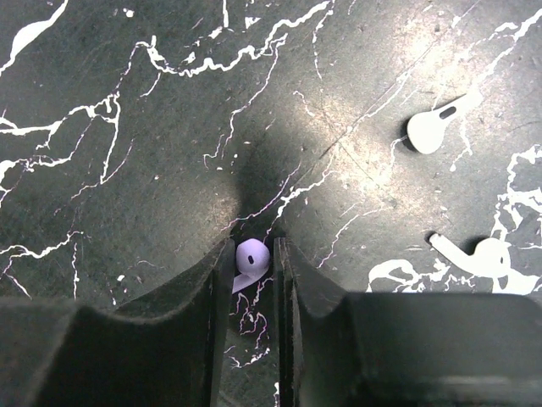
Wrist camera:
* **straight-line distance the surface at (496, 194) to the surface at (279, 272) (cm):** 10.7
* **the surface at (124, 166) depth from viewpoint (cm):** 15.2
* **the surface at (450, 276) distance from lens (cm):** 15.0
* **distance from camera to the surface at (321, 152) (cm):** 14.5
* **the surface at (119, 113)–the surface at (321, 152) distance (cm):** 9.1
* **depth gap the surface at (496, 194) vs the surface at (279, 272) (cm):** 4.0
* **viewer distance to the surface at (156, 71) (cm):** 14.4
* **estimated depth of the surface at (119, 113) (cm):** 14.8
